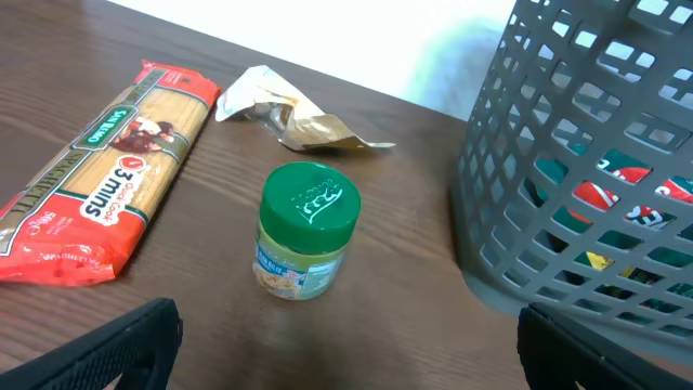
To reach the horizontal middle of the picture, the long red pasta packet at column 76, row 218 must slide right.
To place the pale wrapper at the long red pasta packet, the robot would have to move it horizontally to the left in the image.
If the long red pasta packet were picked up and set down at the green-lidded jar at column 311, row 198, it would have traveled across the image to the right.
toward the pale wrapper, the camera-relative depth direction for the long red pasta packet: farther
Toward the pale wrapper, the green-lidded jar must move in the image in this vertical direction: up.
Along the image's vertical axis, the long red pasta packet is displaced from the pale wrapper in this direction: down.
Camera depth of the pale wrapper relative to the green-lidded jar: farther.
